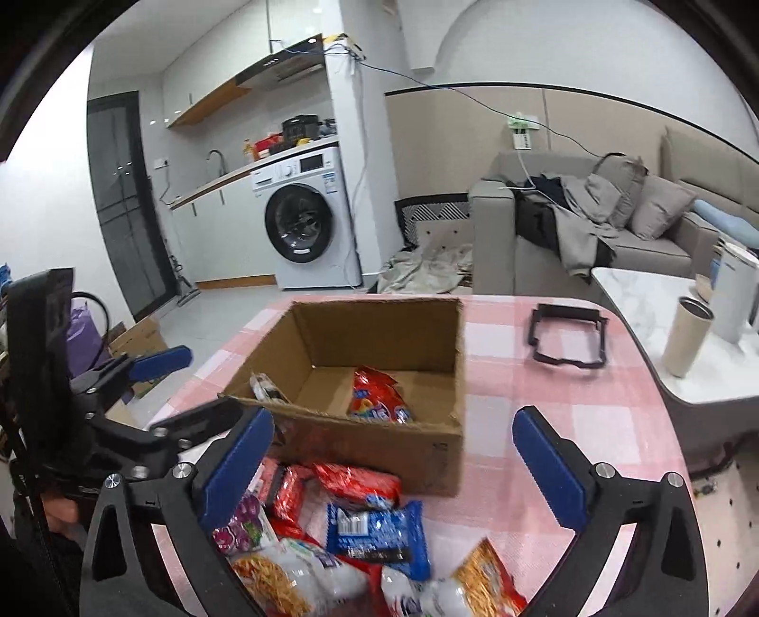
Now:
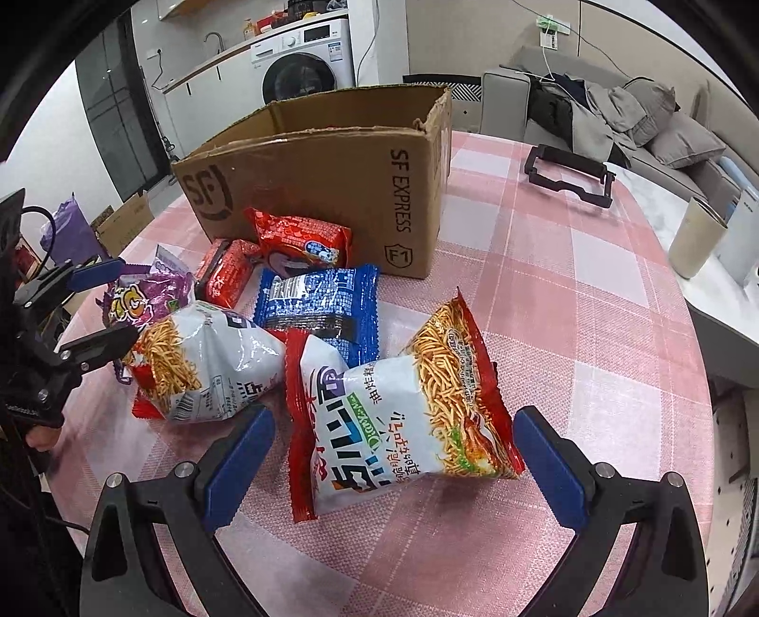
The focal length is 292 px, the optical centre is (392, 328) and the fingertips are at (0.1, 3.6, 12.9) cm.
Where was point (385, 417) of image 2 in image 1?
out of view
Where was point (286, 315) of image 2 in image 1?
[358, 548]
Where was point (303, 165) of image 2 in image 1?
[359, 442]
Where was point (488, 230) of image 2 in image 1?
[502, 431]
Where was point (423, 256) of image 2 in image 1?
[455, 485]
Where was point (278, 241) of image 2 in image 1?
[341, 492]
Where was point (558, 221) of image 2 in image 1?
[561, 400]
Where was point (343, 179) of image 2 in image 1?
[394, 454]
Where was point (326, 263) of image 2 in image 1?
[384, 509]
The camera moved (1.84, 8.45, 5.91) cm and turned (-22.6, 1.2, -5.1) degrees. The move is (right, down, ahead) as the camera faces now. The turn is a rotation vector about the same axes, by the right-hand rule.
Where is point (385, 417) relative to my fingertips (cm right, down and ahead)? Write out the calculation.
Match in image 1: out of view, so can't triangulate
Depth ≈ 9.1 cm
Right of the camera = (x − centre x) × depth / focal length = (385 − 392) × 9.1 / 292 = -0.2 cm
Down from the camera = (y − centre y) × depth / focal length = (417 − 328) × 9.1 / 292 = 2.8 cm
Offset = (right, down, depth) − fingertips = (-0.2, 2.8, 9.1) − (0.1, 3.6, 12.9) = (-0.3, -0.8, -3.8) cm
Between the fingers? maybe
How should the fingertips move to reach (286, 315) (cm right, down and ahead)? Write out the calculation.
Match in image 1: (358, 548)
Lens distortion: too large to triangulate
Depth ≈ 14.9 cm
Right of the camera ≈ -5.7 cm
Down from the camera ≈ -0.7 cm
Offset = (right, down, depth) − fingertips = (-5.7, -0.7, 14.9) − (0.1, 3.6, 12.9) = (-5.8, -4.3, 2.0) cm
Between the fingers? no
